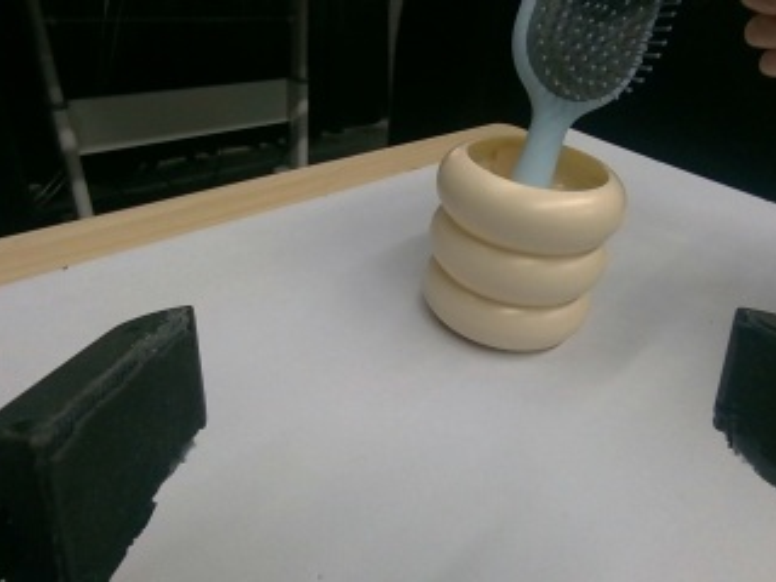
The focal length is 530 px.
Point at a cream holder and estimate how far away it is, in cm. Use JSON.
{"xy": [520, 236], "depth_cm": 25.8}
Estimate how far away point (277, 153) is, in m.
2.19
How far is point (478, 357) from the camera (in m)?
0.30
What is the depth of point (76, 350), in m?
0.27
